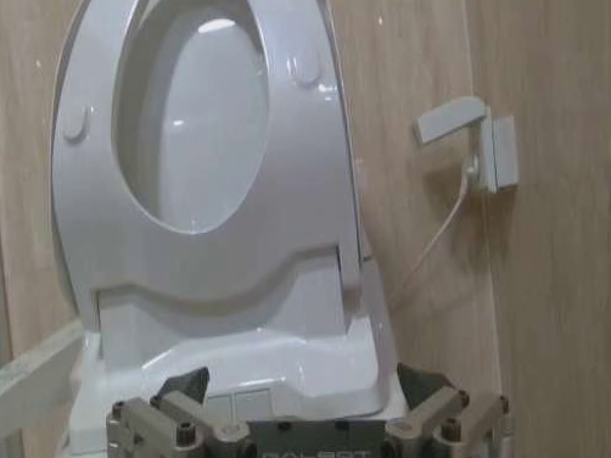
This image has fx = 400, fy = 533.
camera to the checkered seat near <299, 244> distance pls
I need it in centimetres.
This image doesn't seem to have a checkered seat in it.

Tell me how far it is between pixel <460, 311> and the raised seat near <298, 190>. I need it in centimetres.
They're about 52.9 centimetres apart.

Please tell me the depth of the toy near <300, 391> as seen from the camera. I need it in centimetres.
I can't see the toy here.

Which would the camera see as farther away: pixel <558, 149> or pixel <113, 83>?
Probably pixel <558, 149>.

